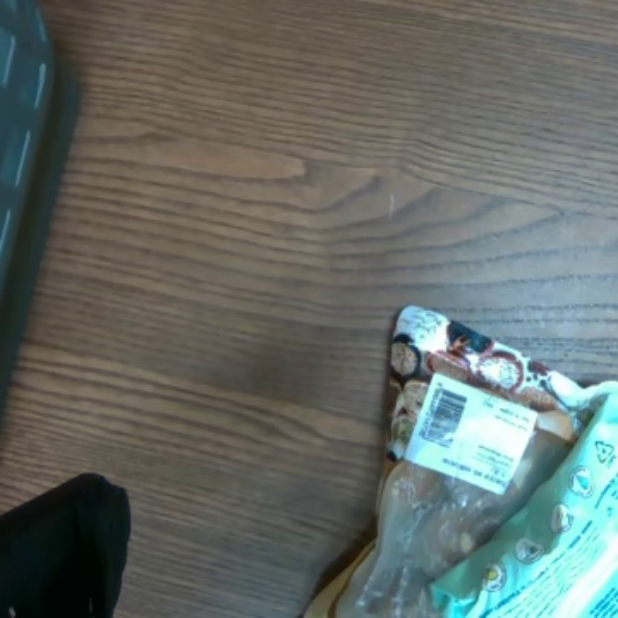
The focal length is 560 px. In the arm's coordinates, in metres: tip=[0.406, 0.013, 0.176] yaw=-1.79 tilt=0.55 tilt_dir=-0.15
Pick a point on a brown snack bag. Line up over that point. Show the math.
Brown snack bag: pixel (462, 428)
Spot straight below the gripper: (398, 419)
Offset right in the picture ≈ 0.027 m
Offset up in the picture ≈ -0.003 m
Picture right, in the arm's axes = (cos(yaw), sin(yaw)) = (cos(-1.79), sin(-1.79)) = (-0.217, -0.976)
Picture up, in the arm's axes = (-sin(yaw), cos(yaw)) = (0.976, -0.217)
Move = offset right × picture right + offset up × picture up = 0.027 × (-0.217, -0.976) + (-0.003) × (0.976, -0.217) = (-0.009, -0.026) m
New position = tip + move = (0.406, 0.013) + (-0.009, -0.026) = (0.397, -0.013) m
Distance to move = √((-0.009)² + (-0.026)²) = 0.028 m
Lined up before the move (within 0.02 m)? 0.028 ≥ 0.02, so no
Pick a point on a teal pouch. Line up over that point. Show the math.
Teal pouch: pixel (589, 514)
Spot straight below the gripper: (398, 419)
Offset right in the picture ≈ 0.078 m
Offset up in the picture ≈ -0.036 m
Picture right, in the arm's axes = (cos(yaw), sin(yaw)) = (cos(-1.79), sin(-1.79)) = (-0.217, -0.976)
Picture up, in the arm's axes = (-sin(yaw), cos(yaw)) = (0.976, -0.217)
Move = offset right × picture right + offset up × picture up = 0.078 × (-0.217, -0.976) + (-0.036) × (0.976, -0.217) = (-0.052, -0.068) m
New position = tip + move = (0.406, 0.013) + (-0.052, -0.068) = (0.354, -0.055) m
Distance to move = √((-0.052)² + (-0.068)²) = 0.086 m
Lined up before the move (within 0.02 m)? 0.086 ≥ 0.02, so no
